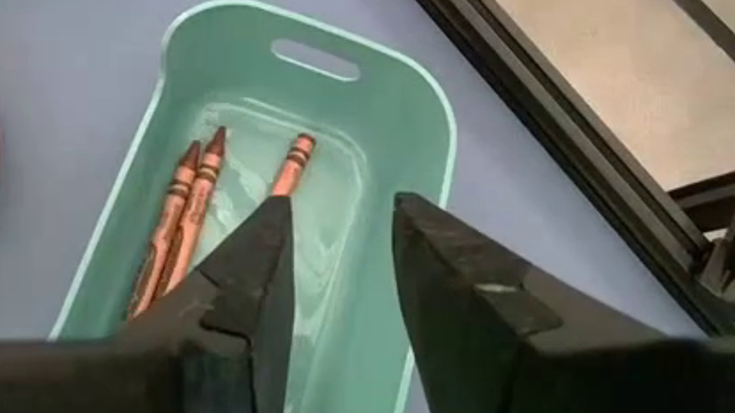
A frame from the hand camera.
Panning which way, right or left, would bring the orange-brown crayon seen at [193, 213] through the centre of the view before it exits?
Left.
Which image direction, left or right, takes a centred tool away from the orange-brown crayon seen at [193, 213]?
Right.
